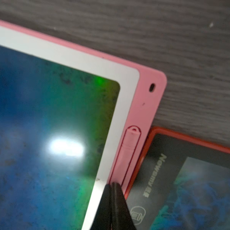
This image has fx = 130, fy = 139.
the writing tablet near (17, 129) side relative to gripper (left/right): left
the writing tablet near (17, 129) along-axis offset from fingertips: 0.7 cm
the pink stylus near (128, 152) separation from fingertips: 3.2 cm
